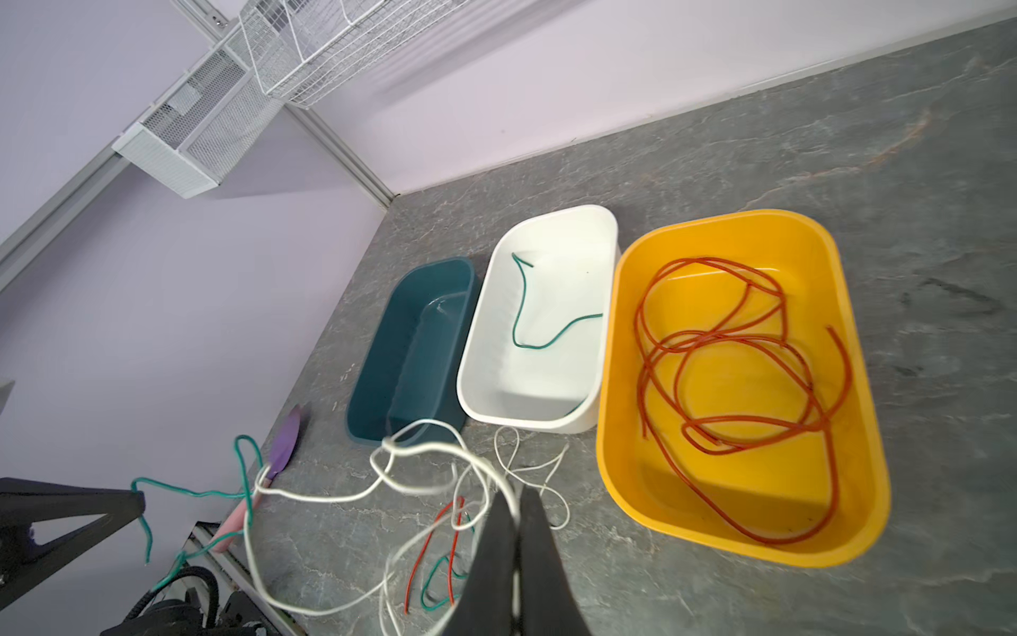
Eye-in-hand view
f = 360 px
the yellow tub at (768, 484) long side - 10 inches.
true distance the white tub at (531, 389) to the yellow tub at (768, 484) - 9 inches.
